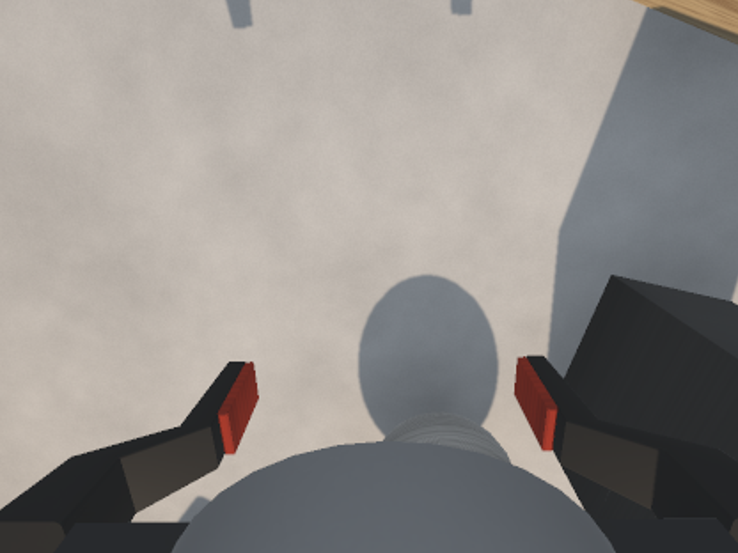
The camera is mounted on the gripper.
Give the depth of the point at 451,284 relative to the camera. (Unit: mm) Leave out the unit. 195
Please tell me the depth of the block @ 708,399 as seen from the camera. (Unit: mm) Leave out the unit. 132
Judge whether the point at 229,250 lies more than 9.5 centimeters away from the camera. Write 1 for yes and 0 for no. 1
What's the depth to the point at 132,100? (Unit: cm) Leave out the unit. 17.0
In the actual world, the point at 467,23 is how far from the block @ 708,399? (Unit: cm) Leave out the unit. 14.9
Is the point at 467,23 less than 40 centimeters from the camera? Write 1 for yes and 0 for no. 1
